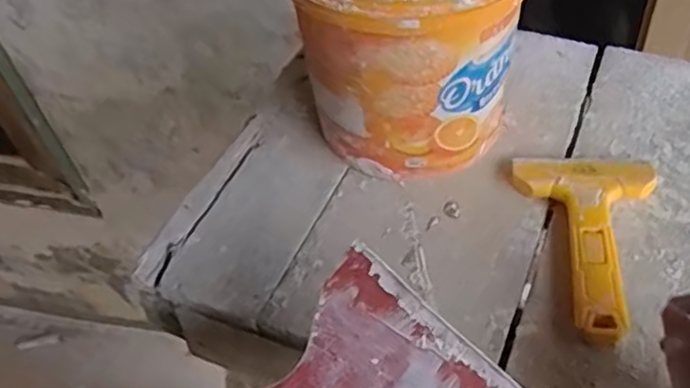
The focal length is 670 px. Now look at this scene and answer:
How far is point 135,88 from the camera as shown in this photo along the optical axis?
1070 millimetres

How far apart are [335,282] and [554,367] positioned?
0.145 m

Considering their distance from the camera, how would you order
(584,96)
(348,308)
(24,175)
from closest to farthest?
(348,308), (584,96), (24,175)

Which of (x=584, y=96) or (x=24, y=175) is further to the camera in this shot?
(x=24, y=175)

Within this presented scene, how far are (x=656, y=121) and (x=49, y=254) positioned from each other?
131.1 centimetres

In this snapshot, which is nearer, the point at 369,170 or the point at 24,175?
the point at 369,170

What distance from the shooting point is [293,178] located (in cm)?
50.6

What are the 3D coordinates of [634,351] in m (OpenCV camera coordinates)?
(0.175, 0.095, 0.390)

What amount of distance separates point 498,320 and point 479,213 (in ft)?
0.278

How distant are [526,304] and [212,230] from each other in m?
0.218

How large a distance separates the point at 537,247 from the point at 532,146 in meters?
0.095

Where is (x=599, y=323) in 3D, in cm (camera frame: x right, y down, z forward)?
(15.4, 7.8, 39.1)

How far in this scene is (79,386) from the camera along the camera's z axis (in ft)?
5.216

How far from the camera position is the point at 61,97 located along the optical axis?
1139 mm

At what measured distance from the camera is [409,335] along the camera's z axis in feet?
1.135

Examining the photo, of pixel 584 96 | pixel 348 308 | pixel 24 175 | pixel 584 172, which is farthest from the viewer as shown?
pixel 24 175

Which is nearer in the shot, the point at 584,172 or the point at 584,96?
the point at 584,172

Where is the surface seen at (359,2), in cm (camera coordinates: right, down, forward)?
(0.9, -10.8, 37.8)

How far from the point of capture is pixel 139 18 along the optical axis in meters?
0.949

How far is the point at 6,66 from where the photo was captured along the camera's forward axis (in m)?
1.112

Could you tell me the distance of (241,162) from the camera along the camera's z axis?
1.716 feet

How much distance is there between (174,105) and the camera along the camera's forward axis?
41.94 inches

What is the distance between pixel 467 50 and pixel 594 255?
0.155 meters
